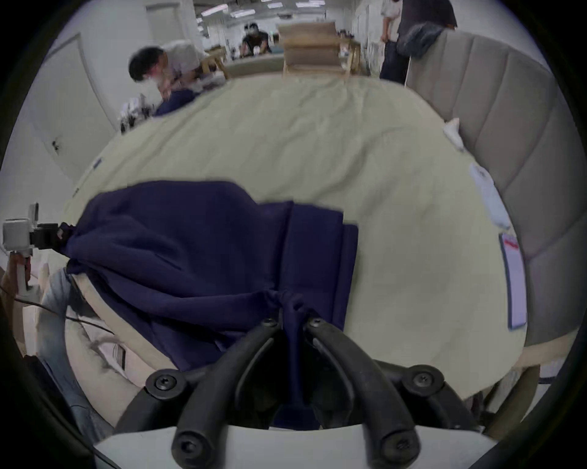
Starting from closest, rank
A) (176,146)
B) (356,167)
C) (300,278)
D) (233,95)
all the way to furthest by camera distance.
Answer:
(300,278) → (356,167) → (176,146) → (233,95)

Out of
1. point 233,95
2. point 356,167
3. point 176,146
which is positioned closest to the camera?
point 356,167

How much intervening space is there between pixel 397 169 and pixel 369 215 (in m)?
0.11

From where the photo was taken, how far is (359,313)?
0.15 m

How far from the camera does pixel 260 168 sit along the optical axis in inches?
9.21

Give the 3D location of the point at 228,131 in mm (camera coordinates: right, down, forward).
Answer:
(-134, -216, 304)

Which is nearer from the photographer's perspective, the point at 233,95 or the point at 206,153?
the point at 206,153

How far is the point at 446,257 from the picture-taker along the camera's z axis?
0.15 meters

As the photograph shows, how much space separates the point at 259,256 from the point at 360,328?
119mm

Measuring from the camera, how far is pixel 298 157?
0.24 metres

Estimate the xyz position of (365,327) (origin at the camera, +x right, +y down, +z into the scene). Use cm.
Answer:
(6.9, 8.8, 14.3)

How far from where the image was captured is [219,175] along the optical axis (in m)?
0.24

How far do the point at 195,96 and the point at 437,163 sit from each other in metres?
0.91

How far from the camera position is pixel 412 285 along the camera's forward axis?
15.4 cm

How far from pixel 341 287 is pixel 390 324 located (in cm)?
6.6

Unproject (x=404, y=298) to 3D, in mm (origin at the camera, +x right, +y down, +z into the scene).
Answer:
(116, 66, 150)

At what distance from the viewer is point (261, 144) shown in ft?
0.87

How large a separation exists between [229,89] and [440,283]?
86.3 centimetres

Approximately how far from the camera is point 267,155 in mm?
248

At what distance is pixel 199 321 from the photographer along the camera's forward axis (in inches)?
4.61

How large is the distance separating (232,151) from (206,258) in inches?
7.67

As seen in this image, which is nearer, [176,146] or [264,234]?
[264,234]

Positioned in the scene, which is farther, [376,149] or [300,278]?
[376,149]
